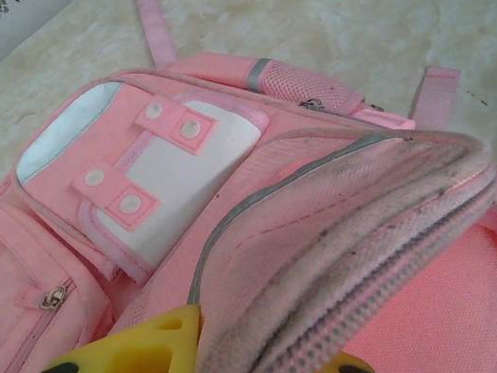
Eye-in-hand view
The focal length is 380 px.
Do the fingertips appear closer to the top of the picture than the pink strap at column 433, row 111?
no
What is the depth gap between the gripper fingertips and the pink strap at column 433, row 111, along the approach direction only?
249 mm
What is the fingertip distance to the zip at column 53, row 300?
156 mm
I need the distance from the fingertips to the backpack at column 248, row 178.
108 mm
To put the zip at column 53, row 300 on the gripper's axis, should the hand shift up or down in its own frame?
down
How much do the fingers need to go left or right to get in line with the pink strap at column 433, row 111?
right: 194 mm
